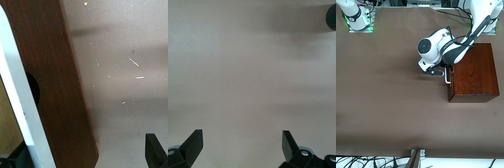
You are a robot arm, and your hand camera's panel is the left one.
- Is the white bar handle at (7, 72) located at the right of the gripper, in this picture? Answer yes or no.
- no
